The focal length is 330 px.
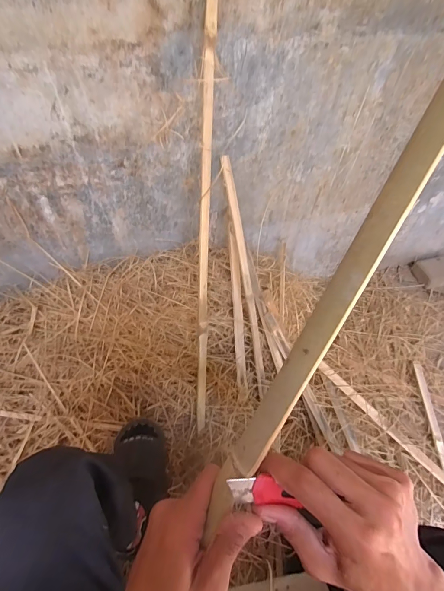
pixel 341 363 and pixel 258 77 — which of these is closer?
pixel 258 77

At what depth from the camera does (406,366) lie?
105.0cm

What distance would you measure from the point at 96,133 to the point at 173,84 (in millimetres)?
188

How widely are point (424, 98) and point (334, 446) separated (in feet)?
2.853

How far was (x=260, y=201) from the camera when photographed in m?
0.925

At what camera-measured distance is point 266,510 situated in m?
0.240

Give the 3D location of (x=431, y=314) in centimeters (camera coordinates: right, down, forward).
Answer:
(74.5, 6.7, 118.4)

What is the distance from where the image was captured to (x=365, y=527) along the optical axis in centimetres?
21.9

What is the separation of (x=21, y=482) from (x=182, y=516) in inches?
9.78

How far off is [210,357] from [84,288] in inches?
15.18

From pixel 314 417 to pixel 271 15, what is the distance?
88.5 centimetres

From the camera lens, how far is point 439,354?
3.573 feet

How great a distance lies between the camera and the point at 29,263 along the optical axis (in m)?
0.901

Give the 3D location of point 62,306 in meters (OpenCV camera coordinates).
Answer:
(-0.452, 0.032, 0.937)

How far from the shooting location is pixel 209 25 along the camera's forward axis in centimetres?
56.5

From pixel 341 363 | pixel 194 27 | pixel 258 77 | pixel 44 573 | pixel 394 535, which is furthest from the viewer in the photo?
pixel 341 363

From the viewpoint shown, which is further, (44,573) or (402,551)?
(44,573)

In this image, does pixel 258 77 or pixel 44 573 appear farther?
pixel 258 77

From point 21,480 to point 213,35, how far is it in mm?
716

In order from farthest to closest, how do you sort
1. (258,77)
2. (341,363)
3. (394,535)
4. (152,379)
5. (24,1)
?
(341,363), (152,379), (258,77), (24,1), (394,535)

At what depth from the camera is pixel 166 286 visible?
0.940m

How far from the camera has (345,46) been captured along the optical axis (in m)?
0.659

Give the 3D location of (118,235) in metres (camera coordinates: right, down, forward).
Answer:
(-0.285, -0.165, 0.915)
